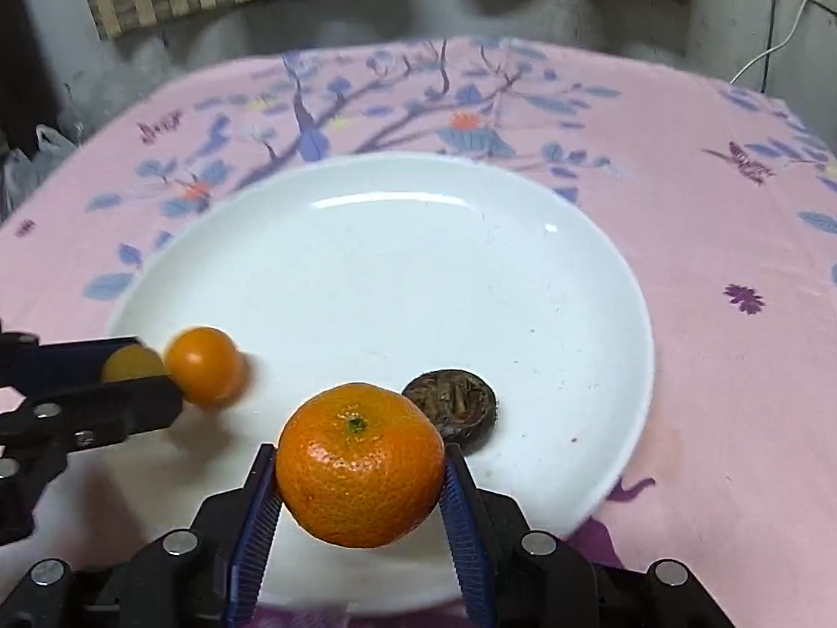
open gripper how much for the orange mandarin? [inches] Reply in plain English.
Something like 1.6 in.

